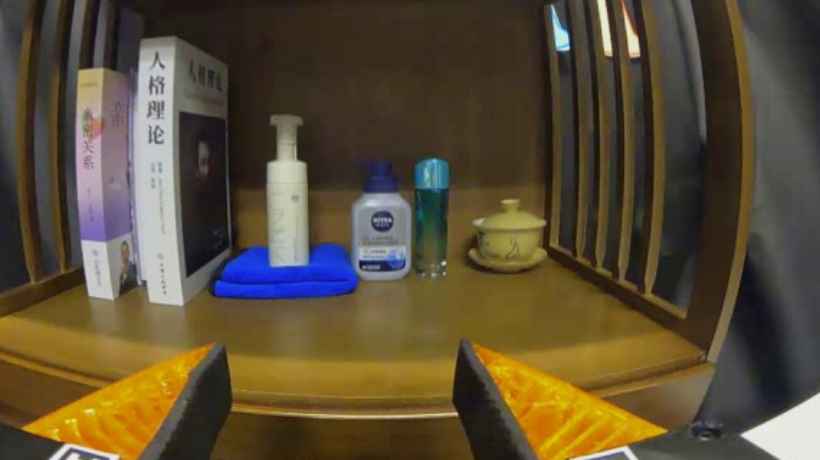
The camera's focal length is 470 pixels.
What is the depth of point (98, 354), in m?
0.270
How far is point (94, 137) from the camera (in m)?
0.373
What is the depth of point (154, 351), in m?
0.288
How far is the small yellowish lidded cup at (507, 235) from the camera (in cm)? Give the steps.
Physical size ≈ 7.9 cm
Edge pixels: (472, 239), (543, 233)
Size in the image = √((543 − 472)² + (239 − 233)²) = 71 px
Depth = focal length × physical size ÷ size in the image = 470 × 7.9 ÷ 71 = 52.3 cm
